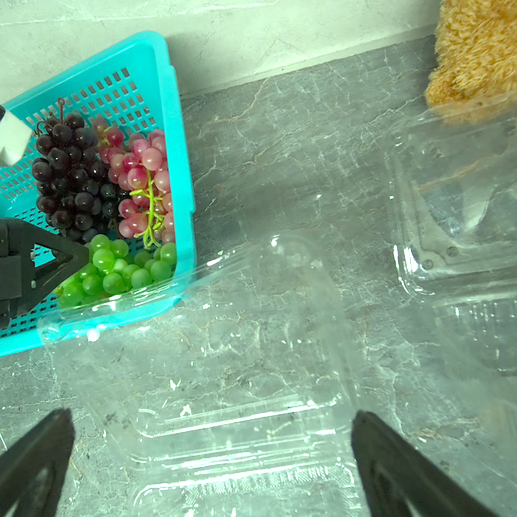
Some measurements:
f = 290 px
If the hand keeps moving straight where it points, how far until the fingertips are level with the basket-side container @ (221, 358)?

Approximately 14.2 cm

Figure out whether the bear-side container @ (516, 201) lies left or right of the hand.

Right

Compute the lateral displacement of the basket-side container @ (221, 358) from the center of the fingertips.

Right 0.3 cm

